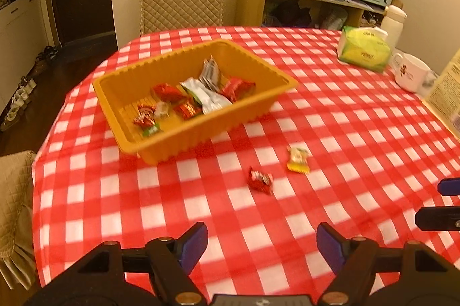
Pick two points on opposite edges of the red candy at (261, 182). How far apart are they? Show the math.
Actual size ≈ 3.3 cm
Opposite edges: (248, 177), (272, 186)
Size in pixels = √((272 − 248)² + (186 − 177)²) = 26 px
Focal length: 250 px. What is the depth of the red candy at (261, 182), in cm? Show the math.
Distance from the camera = focal length × actual size ÷ size in pixels = 250 × 3.3 ÷ 26 = 31.7 cm
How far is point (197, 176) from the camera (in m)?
0.319
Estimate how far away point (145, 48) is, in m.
0.540
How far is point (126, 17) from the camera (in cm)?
108.5
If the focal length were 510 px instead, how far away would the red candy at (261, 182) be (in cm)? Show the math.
Distance from the camera = focal length × actual size ÷ size in pixels = 510 × 3.3 ÷ 26 = 64.7 cm
